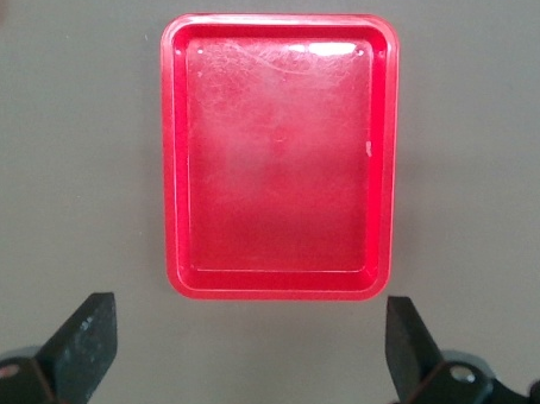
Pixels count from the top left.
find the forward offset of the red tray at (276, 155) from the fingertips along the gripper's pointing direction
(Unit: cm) 39.2 cm
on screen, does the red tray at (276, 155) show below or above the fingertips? Above
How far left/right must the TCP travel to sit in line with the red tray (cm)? Right: 0.3 cm
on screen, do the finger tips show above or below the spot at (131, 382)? Above
